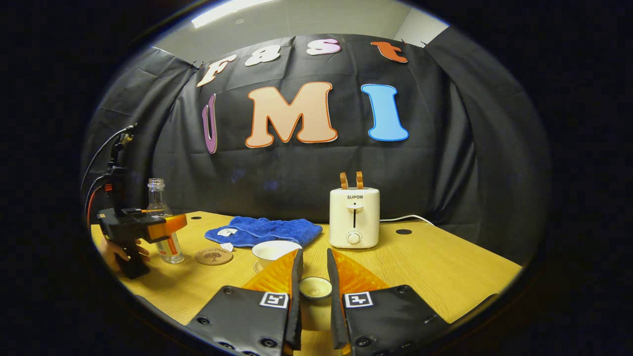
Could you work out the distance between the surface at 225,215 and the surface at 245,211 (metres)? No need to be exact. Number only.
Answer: 0.14
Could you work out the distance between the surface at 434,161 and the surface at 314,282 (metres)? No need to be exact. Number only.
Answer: 0.65
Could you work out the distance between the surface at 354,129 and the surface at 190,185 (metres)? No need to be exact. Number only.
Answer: 0.94
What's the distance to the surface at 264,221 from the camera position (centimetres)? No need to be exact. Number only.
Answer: 55
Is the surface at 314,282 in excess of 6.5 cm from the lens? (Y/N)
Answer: Y.
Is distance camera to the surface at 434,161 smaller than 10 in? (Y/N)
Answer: N.
